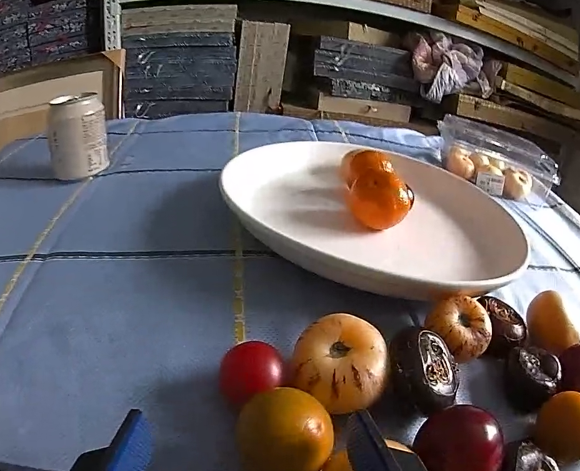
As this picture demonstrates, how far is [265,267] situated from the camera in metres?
0.254

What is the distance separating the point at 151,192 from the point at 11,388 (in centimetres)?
23.0

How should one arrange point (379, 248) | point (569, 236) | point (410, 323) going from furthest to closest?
point (569, 236) → point (379, 248) → point (410, 323)

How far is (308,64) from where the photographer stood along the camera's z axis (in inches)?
53.11

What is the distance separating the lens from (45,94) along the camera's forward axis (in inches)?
41.87

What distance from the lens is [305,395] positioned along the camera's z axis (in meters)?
0.132

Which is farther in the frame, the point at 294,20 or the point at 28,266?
the point at 294,20

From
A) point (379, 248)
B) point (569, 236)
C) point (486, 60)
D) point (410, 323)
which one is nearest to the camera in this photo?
point (410, 323)

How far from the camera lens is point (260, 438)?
0.385 feet

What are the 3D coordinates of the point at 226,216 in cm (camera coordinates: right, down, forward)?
(-5.1, -1.6, 31.1)

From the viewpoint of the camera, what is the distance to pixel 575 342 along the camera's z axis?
192 millimetres

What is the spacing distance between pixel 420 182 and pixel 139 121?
1.426 feet

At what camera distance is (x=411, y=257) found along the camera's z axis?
28.0 centimetres

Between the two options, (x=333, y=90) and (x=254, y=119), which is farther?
(x=333, y=90)

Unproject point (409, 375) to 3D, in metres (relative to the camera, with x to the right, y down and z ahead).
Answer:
(0.052, 0.057, 0.151)

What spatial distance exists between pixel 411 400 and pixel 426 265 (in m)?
0.143

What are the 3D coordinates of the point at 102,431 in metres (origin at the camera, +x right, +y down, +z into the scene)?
(-0.081, 0.083, 0.136)

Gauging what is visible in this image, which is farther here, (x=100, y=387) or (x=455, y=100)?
(x=455, y=100)

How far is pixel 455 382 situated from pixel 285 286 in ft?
0.392

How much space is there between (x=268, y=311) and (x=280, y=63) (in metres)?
1.259

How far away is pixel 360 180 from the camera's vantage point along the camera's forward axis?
0.299m

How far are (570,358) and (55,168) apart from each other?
0.475m

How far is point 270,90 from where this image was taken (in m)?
1.326
